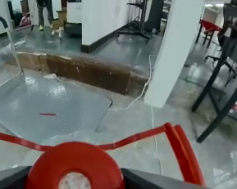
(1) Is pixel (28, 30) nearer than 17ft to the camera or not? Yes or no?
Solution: Yes
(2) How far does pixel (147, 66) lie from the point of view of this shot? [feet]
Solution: Pixel (147, 66) sits about 4.6ft away.
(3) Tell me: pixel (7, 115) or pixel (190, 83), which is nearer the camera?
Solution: That's pixel (7, 115).
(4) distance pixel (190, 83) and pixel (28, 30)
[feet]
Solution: About 11.8ft apart.
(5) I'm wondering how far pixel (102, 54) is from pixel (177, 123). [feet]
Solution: About 3.6ft apart.
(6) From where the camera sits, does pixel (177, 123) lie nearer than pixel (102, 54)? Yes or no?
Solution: Yes
